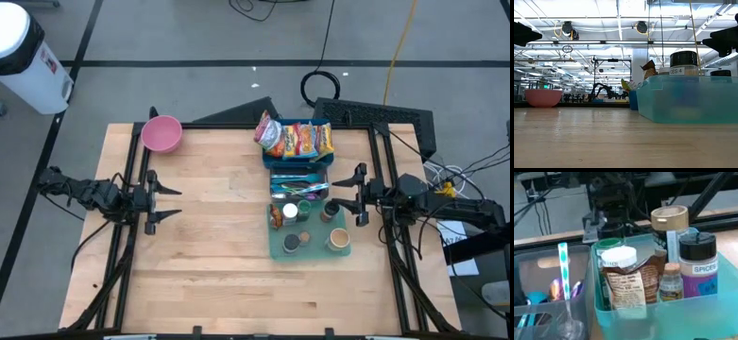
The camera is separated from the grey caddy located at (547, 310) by 40 cm.
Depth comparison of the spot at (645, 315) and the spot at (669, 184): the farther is the spot at (669, 184).
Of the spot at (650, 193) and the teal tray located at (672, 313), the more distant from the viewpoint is the spot at (650, 193).
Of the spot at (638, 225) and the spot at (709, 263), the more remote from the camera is the spot at (638, 225).
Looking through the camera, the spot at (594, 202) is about 74 cm away.
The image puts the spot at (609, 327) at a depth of 39 cm.
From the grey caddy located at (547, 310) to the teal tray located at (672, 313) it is 15 cm.
